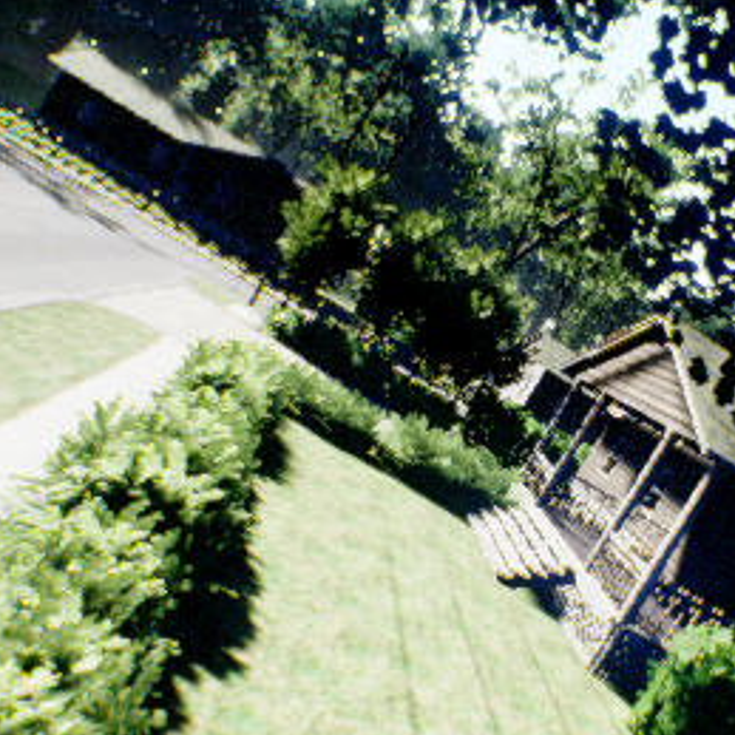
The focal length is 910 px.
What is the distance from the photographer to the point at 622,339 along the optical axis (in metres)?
21.7

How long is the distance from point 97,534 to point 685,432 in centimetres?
1221

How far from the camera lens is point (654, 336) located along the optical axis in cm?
727

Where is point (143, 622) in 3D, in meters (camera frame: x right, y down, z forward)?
(-1.72, 2.06, 7.70)

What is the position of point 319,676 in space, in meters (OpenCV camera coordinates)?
(-0.46, 3.39, 10.09)

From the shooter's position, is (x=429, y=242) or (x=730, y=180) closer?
(x=730, y=180)

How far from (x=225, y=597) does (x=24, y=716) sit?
592 centimetres

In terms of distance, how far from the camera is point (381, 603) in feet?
43.9

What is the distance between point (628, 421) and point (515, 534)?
48.9ft

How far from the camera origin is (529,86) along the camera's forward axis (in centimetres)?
4834

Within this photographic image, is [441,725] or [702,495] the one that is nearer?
[441,725]

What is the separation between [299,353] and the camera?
34224mm

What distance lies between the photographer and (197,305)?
30855mm

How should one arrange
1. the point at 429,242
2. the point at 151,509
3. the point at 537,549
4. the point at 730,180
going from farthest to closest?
the point at 429,242 → the point at 537,549 → the point at 151,509 → the point at 730,180

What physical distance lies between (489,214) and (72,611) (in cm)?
4717

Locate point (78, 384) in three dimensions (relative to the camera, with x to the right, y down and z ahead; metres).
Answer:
(-4.35, 0.30, 15.34)

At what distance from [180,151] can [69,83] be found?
26.0ft

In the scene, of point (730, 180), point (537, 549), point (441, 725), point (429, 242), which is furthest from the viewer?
point (429, 242)

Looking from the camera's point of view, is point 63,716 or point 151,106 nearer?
point 63,716

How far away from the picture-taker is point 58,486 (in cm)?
945

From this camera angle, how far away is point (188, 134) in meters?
66.8

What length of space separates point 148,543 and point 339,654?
3.15 m

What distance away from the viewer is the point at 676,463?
2787 cm
